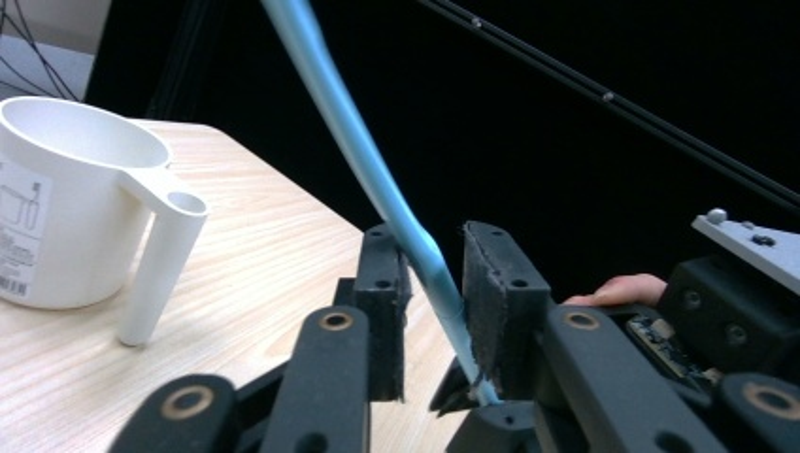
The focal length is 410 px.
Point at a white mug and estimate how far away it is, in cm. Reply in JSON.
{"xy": [87, 182], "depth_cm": 19.3}
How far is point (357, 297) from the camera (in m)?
0.078
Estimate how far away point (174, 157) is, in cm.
45.1
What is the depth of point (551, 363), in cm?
6.9
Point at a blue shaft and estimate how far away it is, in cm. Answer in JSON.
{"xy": [368, 168], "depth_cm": 8.8}
